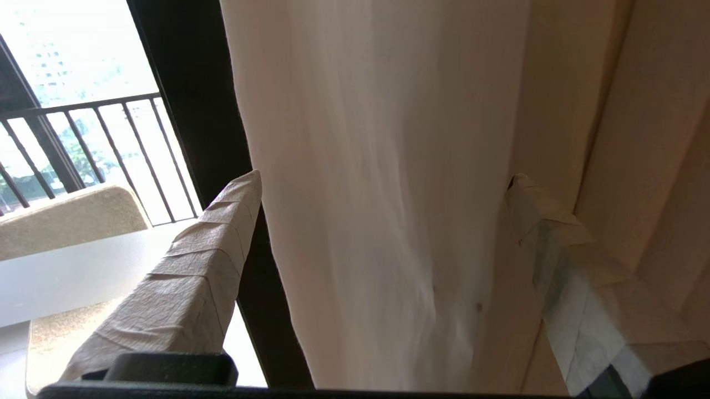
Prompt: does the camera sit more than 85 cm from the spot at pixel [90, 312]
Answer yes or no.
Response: Yes

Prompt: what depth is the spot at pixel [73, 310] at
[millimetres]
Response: 1487

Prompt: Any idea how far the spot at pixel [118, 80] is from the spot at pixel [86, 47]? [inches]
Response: 6.7

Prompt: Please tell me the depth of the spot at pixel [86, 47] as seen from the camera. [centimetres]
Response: 158.6

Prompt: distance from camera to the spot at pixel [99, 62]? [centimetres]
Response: 162.5

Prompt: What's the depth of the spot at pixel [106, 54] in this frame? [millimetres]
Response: 1619

